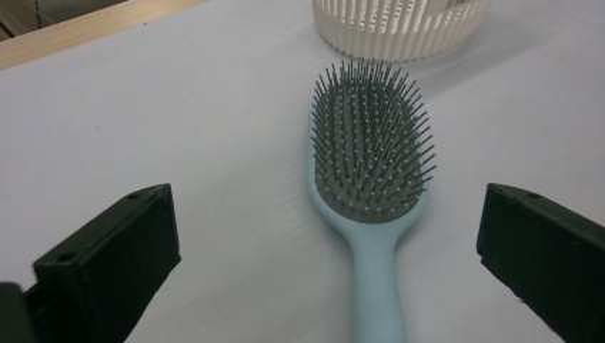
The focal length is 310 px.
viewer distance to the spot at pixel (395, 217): 171 millimeters.
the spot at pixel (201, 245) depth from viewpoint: 184 millimeters.
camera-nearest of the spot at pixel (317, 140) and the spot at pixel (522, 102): The spot at pixel (317, 140).
